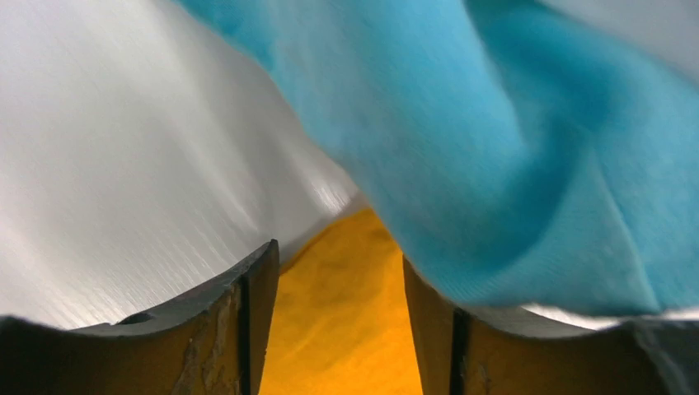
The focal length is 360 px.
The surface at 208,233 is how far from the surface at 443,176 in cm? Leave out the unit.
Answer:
12
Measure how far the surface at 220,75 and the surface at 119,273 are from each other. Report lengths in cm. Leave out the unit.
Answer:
9
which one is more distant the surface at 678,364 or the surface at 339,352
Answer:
surface at 339,352
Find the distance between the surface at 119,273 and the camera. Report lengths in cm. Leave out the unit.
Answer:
14
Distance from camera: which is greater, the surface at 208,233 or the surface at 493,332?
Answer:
surface at 208,233
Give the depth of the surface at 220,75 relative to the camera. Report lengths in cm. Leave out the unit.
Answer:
14
